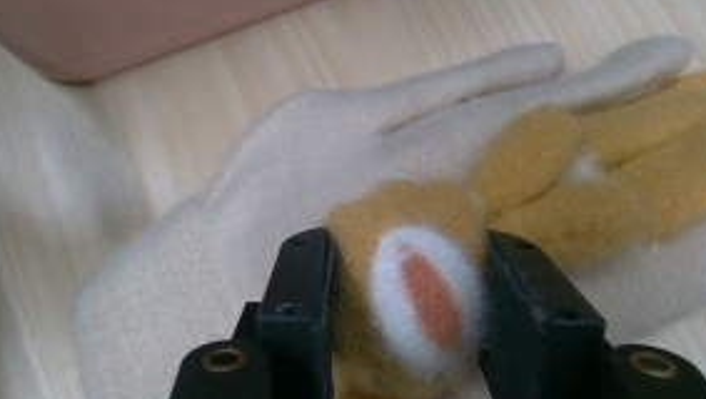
Point (48,18) sits deeper in the scene than point (417,337), by 3.4 in.
Measured from the camera, the closer of the fuzzy mustard glove @ (622,145) and point (248,78) is the fuzzy mustard glove @ (622,145).
From the lens, the cream glove @ (198,258) is about 6.3 in away.
